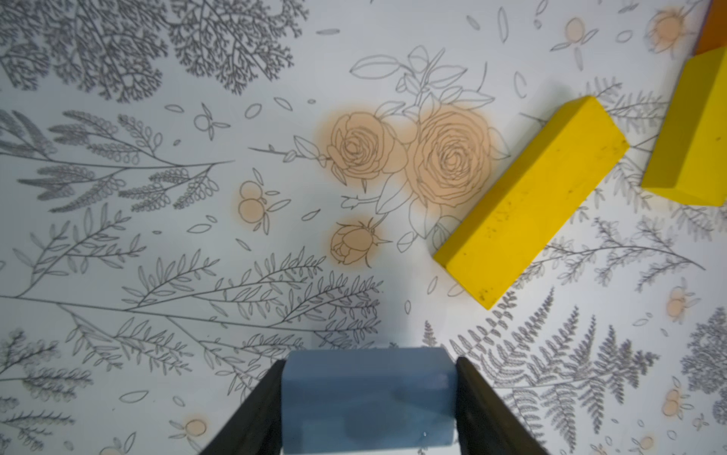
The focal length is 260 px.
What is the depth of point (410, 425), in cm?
8.5
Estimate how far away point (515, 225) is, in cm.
10.8
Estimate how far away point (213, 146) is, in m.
0.103
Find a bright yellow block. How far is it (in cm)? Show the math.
Location: (508, 228)
Edge pixels: (460, 283), (607, 114)
Size in pixels = sqrt((607 - 460)**2 + (283 - 114)**2) = 224 px
True size ~ 9.0 cm
Depth = focal length * true size / size in pixels = 260 * 9.0 / 224 = 10.4 cm
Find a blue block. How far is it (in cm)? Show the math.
Location: (364, 399)
Edge pixels: (281, 403), (455, 398)
Size in pixels = sqrt((455 - 281)**2 + (403 - 398)**2) = 174 px
True size ~ 5.7 cm
Depth = focal length * true size / size in pixels = 260 * 5.7 / 174 = 8.5 cm
